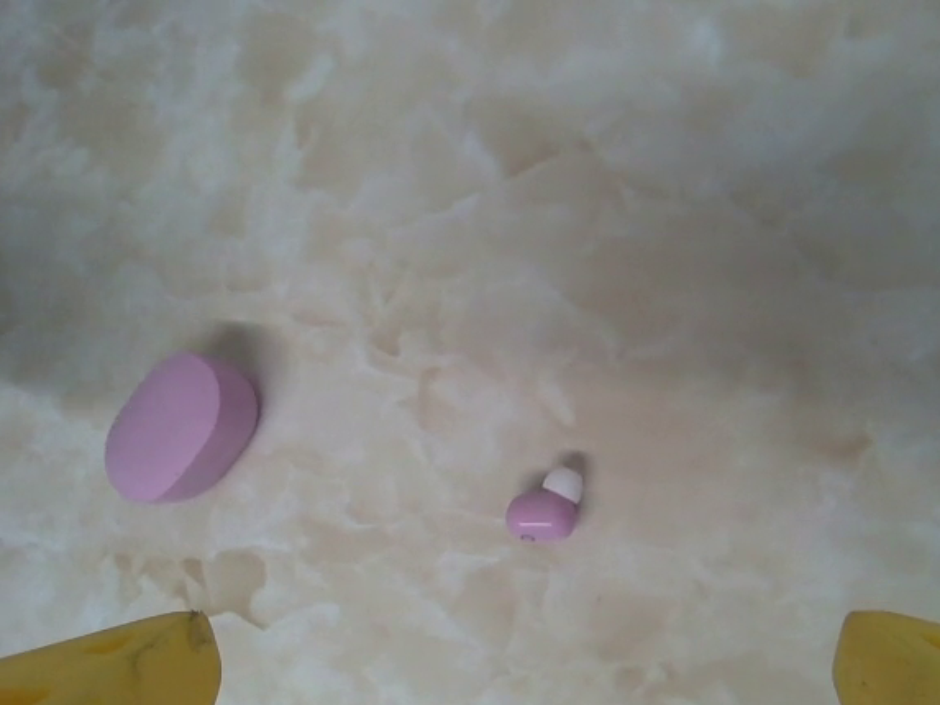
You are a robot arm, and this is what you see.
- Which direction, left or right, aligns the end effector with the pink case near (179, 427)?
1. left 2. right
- 1. left
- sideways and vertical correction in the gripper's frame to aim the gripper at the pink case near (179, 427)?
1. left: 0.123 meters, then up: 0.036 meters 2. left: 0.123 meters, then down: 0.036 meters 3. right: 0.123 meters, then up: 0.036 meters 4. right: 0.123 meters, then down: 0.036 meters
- 2. left: 0.123 meters, then down: 0.036 meters
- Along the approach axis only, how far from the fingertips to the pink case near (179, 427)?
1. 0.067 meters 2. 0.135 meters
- 2. 0.135 meters
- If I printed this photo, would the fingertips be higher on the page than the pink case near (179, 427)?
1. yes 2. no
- 2. no
